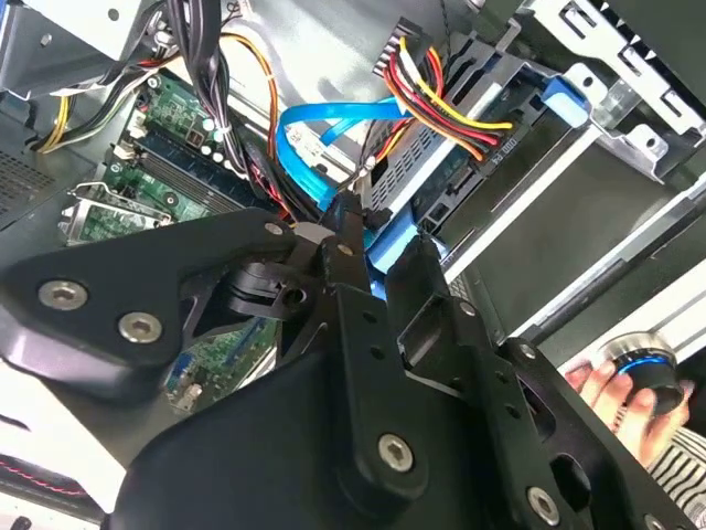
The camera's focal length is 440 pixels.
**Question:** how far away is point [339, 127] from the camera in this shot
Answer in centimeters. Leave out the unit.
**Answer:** 26.0

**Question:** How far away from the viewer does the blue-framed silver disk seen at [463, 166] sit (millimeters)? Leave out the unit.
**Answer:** 176

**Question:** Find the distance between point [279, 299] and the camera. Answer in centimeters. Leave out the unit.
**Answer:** 10.5

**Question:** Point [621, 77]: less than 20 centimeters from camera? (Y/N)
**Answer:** Y

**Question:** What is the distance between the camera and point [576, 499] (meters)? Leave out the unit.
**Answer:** 0.089

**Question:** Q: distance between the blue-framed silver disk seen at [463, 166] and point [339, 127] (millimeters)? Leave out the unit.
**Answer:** 107

